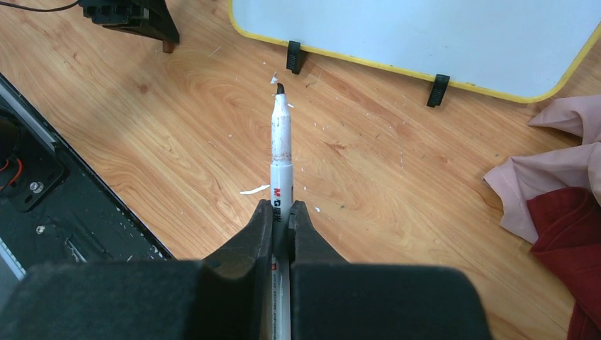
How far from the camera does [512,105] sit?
12.62 inches

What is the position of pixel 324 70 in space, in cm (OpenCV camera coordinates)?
(3.3, -11.7, 36.4)

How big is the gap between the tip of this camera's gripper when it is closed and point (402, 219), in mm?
193

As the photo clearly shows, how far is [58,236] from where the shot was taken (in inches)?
13.62

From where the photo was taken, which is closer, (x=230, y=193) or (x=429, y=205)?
(x=429, y=205)

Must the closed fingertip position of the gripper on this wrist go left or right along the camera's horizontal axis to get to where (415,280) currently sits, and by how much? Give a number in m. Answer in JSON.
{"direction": "right", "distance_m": 0.019}

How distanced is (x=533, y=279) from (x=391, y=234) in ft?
0.421

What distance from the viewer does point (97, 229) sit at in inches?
13.59

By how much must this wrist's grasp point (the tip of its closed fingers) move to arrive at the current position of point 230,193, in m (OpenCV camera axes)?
(-0.068, 0.009, 0.188)

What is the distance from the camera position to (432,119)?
1.076 ft

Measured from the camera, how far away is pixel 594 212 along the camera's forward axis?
25.3cm

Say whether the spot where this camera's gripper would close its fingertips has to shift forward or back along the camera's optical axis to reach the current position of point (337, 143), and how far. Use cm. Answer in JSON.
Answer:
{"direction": "forward", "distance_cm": 18.7}

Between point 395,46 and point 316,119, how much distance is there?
111mm

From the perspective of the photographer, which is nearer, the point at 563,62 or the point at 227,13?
the point at 563,62

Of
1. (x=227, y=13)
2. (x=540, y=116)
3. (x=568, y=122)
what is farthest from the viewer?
(x=227, y=13)

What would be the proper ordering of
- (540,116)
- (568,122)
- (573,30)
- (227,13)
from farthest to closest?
(227,13), (540,116), (568,122), (573,30)

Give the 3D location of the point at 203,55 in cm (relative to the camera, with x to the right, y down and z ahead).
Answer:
(-12.2, -14.7, 39.5)

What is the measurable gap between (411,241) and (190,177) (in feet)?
0.813

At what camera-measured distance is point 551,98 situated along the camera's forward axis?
317mm

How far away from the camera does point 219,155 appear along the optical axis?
352 millimetres

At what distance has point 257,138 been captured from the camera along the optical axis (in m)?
0.351

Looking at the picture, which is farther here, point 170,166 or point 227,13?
point 227,13

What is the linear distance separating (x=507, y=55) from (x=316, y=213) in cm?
23.3

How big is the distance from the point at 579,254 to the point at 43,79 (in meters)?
0.643

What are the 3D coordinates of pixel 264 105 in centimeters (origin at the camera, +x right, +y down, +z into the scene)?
(-3.9, -7.4, 36.2)

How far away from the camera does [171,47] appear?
400mm

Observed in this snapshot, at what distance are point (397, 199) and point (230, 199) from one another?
177mm
